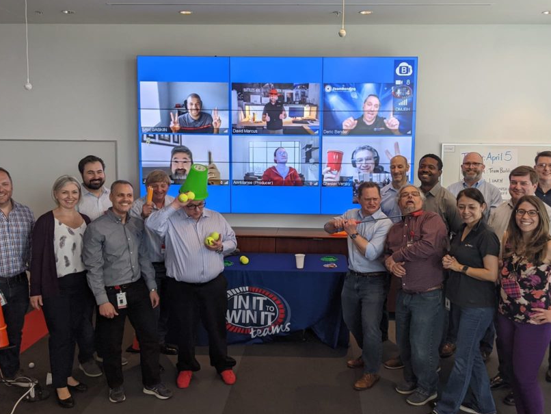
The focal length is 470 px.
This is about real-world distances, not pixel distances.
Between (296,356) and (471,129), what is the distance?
3.23 metres

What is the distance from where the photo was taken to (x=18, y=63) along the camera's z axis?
5590mm

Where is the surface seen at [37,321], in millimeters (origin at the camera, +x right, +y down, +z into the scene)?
(-2327, 1120, 4733)

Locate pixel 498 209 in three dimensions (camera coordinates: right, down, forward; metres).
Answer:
(1.60, 0.01, 3.30)

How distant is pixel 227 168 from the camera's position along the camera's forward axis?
5.36 meters

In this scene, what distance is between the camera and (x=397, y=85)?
5045 mm

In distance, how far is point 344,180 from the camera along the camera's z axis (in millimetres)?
5279

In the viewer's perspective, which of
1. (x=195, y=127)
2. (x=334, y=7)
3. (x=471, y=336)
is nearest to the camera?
(x=471, y=336)

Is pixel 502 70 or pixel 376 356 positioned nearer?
pixel 376 356

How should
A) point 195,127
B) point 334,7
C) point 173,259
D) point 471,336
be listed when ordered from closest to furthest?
point 471,336 → point 173,259 → point 334,7 → point 195,127

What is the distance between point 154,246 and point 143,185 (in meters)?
1.94

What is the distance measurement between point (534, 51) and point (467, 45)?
29.3 inches

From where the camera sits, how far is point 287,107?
206 inches

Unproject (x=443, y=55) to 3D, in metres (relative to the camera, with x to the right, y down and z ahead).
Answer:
(1.90, -1.72, 5.17)

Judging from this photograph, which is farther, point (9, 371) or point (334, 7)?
point (334, 7)

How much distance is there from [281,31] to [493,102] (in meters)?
2.55

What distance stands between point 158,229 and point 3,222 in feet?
3.26

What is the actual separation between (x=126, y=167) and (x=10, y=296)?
2.63 m

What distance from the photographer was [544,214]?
8.22ft

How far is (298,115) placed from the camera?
523 centimetres

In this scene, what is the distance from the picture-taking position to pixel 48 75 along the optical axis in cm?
558

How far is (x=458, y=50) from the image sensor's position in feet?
16.9

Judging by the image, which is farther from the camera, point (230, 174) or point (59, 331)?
point (230, 174)
